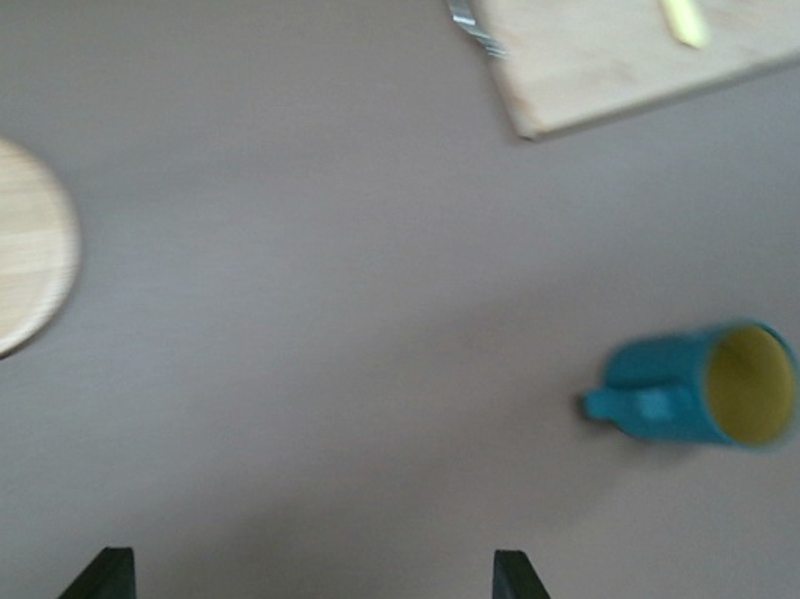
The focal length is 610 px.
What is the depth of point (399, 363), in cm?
40.5
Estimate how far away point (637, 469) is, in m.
0.45
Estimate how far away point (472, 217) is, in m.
0.43
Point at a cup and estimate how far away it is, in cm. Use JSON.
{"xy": [665, 395], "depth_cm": 37.7}
